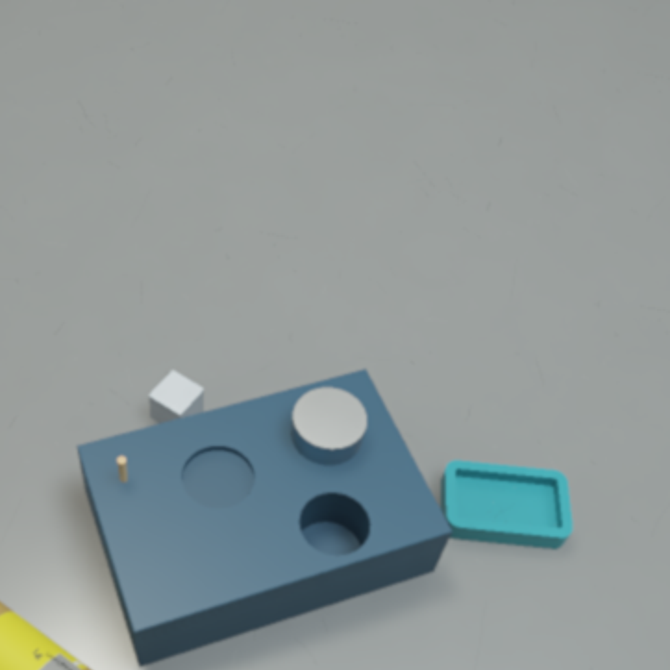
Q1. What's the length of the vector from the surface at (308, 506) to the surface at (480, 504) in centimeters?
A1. About 12.4 cm.

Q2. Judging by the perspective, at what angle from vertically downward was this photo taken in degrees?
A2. About 40 degrees.

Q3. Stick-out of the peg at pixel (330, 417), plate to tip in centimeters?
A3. About 1.9 cm.

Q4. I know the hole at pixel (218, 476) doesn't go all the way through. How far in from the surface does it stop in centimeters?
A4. About 0.5 cm.

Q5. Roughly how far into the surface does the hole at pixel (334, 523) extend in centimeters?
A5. About 3.6 cm.

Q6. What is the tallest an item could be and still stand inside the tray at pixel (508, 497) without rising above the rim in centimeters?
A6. About 1.0 cm.

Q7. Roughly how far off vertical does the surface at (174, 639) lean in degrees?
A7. About 0 degrees.

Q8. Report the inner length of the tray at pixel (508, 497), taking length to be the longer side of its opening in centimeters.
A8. About 6.6 cm.

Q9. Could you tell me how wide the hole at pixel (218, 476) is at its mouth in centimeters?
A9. About 4.3 cm.

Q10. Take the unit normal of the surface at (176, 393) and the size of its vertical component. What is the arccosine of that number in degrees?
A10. About 0 degrees.

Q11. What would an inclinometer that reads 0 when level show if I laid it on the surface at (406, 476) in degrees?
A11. About 0 degrees.

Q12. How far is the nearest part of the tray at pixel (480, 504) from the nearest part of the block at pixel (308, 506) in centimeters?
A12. About 1.8 cm.

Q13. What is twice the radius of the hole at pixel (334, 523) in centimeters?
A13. About 4.1 cm.

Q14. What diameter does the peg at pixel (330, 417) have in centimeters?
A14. About 4.3 cm.

